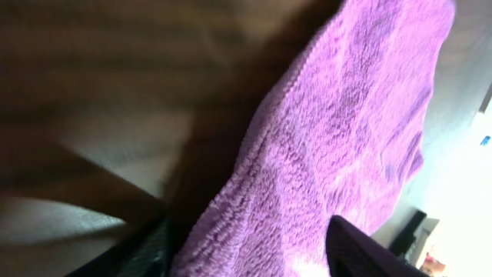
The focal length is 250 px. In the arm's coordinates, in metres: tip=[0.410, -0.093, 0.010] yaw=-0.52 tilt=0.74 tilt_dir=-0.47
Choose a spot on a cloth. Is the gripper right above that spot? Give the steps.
Cloth: pixel (328, 161)
Going straight down, the gripper lands at: (234, 218)
Error right in the picture ≈ 0.076 m
Error up in the picture ≈ -0.004 m
Picture right, in the arm's axes = (cos(yaw), sin(yaw)) = (cos(-0.52), sin(-0.52)) = (0.868, -0.497)
Picture up, in the arm's axes = (-sin(yaw), cos(yaw)) = (0.497, 0.868)
Move = error right * picture right + error up * picture up = 0.076 * (0.868, -0.497) + (-0.004) * (0.497, 0.868) = (0.064, -0.041) m
Goal = tip + move = (0.410, -0.093) + (0.064, -0.041) = (0.474, -0.134) m
Distance to move = sqrt(0.064^2 + (-0.041)^2) = 0.076 m
Lined up (within 0.02 m)? 0.076 >= 0.02, so no
